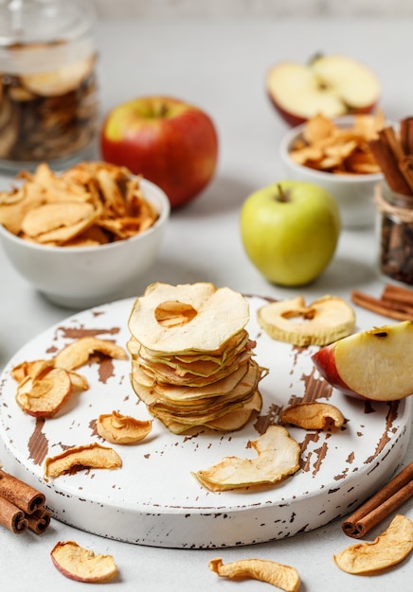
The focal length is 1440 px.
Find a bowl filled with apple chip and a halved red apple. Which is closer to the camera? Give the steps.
Bowl filled with apple chip: pixel (337, 162), depth ≈ 104.3 cm
Halved red apple: pixel (322, 88), depth ≈ 119.1 cm
Compare the depths: 104.3 < 119.1
Closer to the camera: bowl filled with apple chip
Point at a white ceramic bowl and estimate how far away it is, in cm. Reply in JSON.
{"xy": [336, 183], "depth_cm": 103.9}
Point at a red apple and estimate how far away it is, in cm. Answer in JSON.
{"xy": [163, 144], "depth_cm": 107.6}
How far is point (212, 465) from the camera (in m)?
0.803
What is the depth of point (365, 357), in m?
0.829
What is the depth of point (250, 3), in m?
1.509
